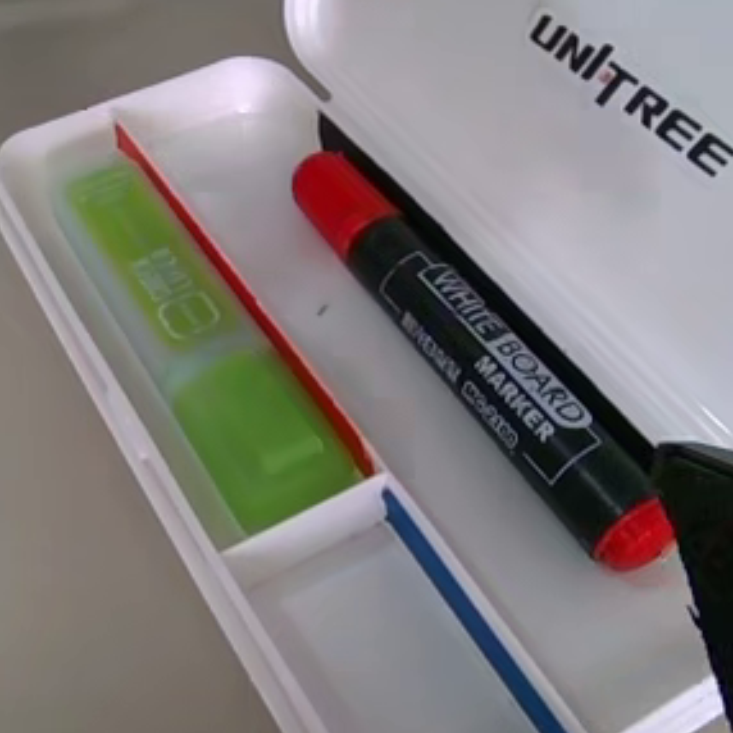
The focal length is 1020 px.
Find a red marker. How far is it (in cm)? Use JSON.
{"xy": [485, 352], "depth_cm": 21.2}
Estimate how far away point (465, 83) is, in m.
0.23
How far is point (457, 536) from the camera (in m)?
0.21
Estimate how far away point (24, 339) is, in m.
0.25
